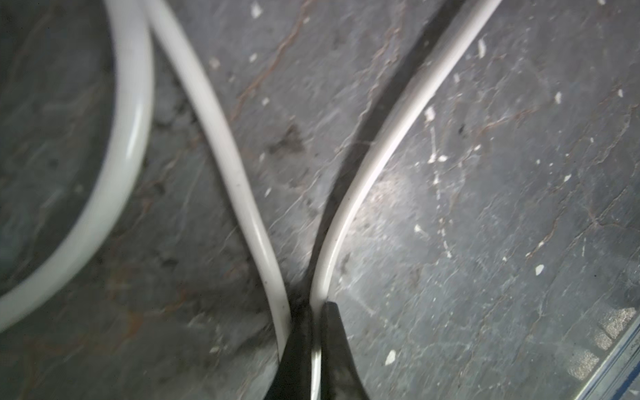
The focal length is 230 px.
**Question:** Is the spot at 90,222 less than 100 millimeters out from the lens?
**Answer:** yes

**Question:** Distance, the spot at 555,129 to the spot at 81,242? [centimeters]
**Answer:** 21.4

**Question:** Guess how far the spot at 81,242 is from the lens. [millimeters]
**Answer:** 66

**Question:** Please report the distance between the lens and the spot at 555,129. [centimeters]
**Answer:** 12.6

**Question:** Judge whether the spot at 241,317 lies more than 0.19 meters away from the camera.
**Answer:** no

